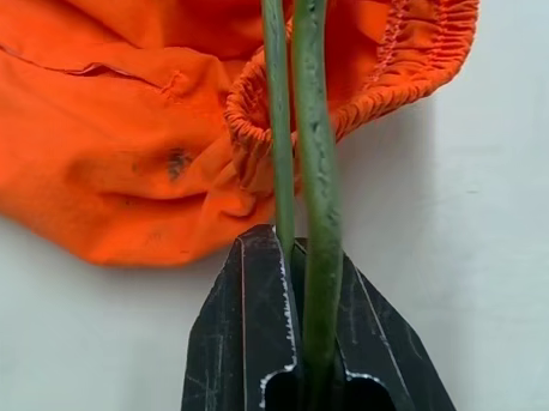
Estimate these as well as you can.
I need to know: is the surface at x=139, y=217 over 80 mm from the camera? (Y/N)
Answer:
Y
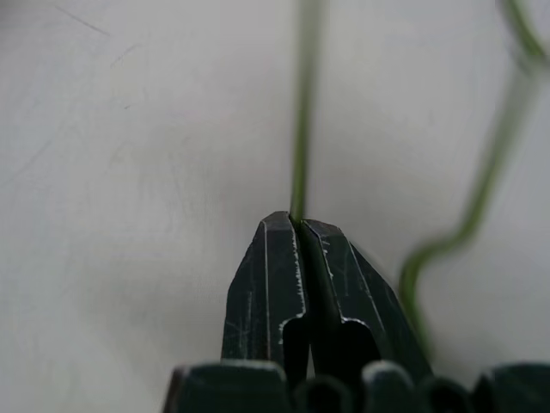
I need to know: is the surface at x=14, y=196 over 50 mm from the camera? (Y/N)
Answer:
Y
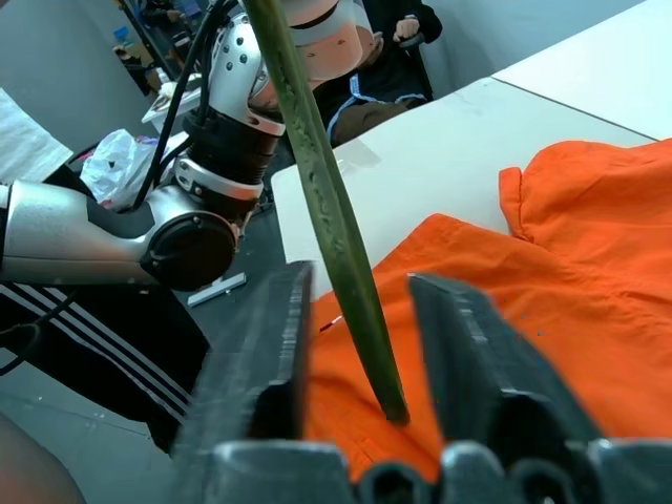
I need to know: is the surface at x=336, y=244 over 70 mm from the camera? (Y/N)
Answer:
Y
